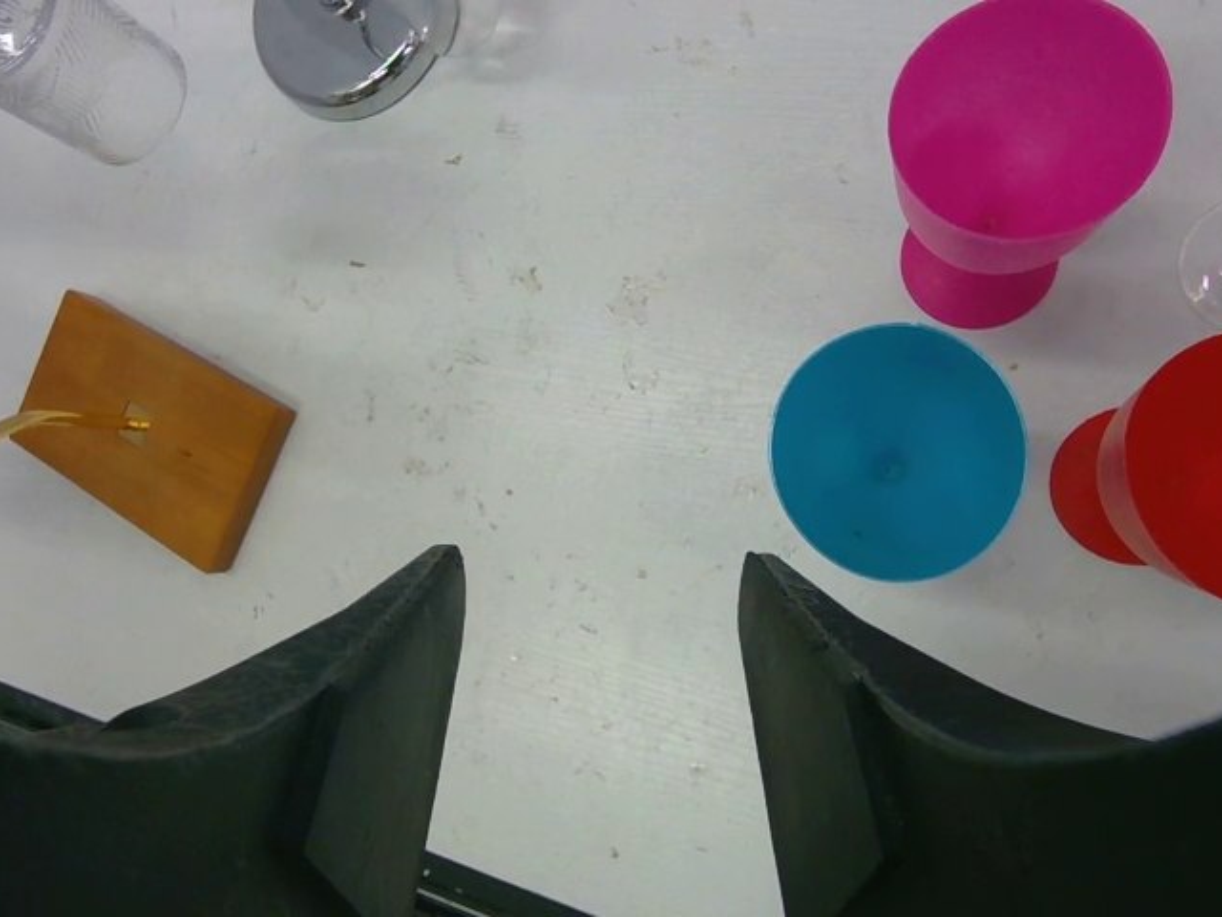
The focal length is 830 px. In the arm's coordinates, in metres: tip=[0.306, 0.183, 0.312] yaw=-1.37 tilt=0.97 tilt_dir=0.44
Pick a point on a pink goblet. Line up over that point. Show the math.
Pink goblet: at (1033, 85)
Going straight down, the gripper lands at: (796, 525)
Gap right in the picture ≈ 0.096 m
Gap up in the picture ≈ 0.147 m
Picture right, in the arm's axes = (cos(yaw), sin(yaw)) = (cos(-1.37), sin(-1.37)) = (0.199, -0.980)
Picture up, in the arm's axes = (-sin(yaw), cos(yaw)) = (0.980, 0.199)
Move = gap right × picture right + gap up × picture up = 0.096 × (0.199, -0.980) + 0.147 × (0.980, 0.199) = (0.163, -0.065) m
Target = tip + move = (0.306, 0.183) + (0.163, -0.065) = (0.469, 0.118) m
Distance to move = √(0.163² + (-0.065)²) = 0.175 m
Lined up before the move (within 0.02 m)? 0.175 ≥ 0.02, so no
